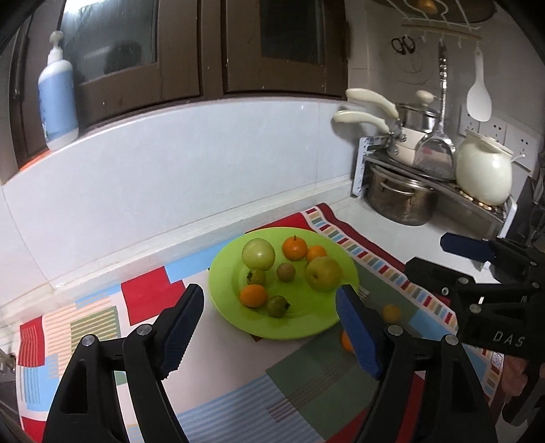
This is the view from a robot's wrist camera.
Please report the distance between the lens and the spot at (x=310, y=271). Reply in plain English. The spot at (x=310, y=271) appears at a camera distance of 280 mm.
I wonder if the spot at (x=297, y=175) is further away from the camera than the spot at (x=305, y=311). yes
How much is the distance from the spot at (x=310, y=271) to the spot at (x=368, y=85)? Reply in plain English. The spot at (x=310, y=271) and the spot at (x=368, y=85) are 502 mm apart.
